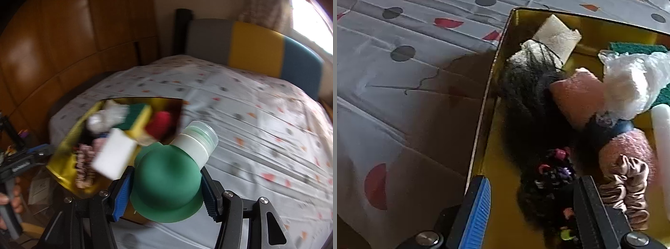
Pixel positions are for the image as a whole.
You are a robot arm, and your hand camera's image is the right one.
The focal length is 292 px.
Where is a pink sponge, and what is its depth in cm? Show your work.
Pixel: (578, 92)
Opposite edges: (567, 76), (593, 115)
Size in pixels = sqrt((593 - 567)^2 + (115 - 76)^2) = 47 px
Physical size ≈ 3.9 cm
Depth = focal length * physical size / size in pixels = 292 * 3.9 / 47 = 24.2 cm
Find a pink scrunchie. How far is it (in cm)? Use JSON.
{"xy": [626, 192], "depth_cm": 18.2}
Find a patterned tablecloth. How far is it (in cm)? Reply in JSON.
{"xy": [405, 69], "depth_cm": 28.5}
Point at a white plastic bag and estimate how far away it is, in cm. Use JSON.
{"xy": [638, 78], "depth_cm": 19.4}
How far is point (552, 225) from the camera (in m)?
0.189
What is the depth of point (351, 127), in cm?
22.6
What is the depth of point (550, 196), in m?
0.185
